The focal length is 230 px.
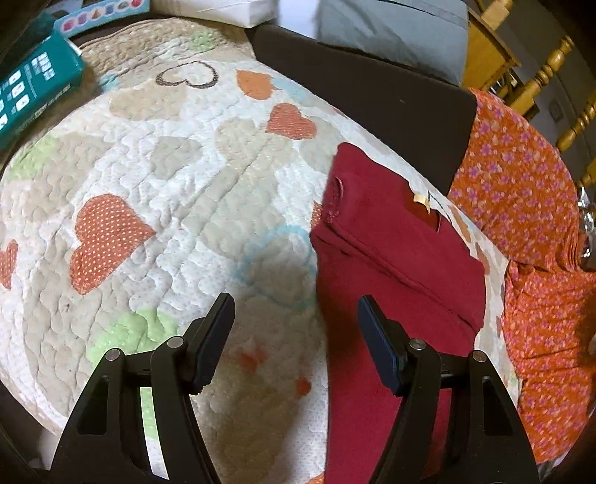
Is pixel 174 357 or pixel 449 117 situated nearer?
pixel 174 357

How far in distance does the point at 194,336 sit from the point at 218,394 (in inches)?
4.27

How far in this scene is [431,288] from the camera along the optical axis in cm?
27.6

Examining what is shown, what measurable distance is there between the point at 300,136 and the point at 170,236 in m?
0.245

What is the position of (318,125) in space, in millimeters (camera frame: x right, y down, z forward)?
(40, -203, 355)

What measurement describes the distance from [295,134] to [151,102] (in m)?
0.222

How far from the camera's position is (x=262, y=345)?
182 millimetres

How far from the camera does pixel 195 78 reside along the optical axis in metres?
0.278

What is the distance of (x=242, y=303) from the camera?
19.3cm

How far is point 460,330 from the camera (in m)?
0.277

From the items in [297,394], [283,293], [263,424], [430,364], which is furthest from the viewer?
[283,293]

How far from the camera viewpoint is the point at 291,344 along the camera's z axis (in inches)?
7.65

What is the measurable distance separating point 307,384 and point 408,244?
8.49 inches

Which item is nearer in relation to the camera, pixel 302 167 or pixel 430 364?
pixel 430 364

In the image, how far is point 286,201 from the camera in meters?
0.267

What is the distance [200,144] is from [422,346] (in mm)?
281

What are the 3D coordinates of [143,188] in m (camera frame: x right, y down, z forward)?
(-0.148, -0.055, 0.185)

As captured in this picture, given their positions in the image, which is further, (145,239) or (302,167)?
(302,167)

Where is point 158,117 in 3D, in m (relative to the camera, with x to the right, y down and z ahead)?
(-0.174, -0.163, 0.223)

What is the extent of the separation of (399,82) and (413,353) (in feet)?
1.741

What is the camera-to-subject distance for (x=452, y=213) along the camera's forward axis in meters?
0.448

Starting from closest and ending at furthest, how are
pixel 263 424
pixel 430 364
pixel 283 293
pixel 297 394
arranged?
pixel 430 364 → pixel 263 424 → pixel 297 394 → pixel 283 293

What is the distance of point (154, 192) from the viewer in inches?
7.51
